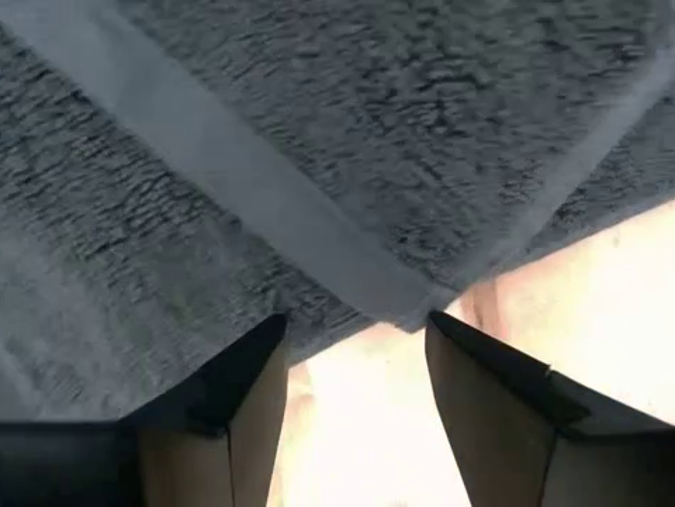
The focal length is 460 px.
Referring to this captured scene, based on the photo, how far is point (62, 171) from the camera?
10.2 centimetres

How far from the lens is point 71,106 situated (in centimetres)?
9.9

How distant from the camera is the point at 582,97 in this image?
10.7cm

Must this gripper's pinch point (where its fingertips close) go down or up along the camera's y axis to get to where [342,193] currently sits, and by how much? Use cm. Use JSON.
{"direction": "up", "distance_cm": 3.4}

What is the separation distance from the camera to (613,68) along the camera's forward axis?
0.106 m

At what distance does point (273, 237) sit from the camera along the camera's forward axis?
0.355 ft

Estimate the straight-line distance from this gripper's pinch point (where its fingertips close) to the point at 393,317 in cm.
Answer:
1.0

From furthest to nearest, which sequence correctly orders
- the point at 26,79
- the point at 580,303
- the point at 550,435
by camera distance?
the point at 580,303 → the point at 26,79 → the point at 550,435

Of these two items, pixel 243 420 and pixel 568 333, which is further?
pixel 568 333

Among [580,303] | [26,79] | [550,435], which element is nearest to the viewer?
[550,435]

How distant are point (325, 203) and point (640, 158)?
0.078m

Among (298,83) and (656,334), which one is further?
(656,334)

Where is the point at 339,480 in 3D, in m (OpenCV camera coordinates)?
(0.001, 0.067, 0.133)

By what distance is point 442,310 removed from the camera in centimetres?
11.6

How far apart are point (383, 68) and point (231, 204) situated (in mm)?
46

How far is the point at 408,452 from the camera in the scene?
13.2 centimetres

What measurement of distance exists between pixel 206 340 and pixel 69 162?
52 mm

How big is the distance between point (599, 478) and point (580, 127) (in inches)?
3.29

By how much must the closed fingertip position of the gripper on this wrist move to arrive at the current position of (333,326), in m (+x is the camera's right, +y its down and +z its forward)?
(-0.007, -0.002, 0.004)

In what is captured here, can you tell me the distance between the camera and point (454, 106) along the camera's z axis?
105mm

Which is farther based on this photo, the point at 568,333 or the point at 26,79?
the point at 568,333

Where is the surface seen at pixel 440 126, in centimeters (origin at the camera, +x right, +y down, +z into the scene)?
(2.4, -2.9, 10.6)

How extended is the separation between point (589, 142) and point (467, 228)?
0.035 m

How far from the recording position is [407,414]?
0.424ft

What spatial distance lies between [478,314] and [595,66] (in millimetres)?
65

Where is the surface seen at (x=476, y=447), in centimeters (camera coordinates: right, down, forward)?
(2.5, 3.4, 8.1)

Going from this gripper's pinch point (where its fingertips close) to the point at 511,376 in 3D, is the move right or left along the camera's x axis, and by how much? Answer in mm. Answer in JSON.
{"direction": "right", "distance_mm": 22}
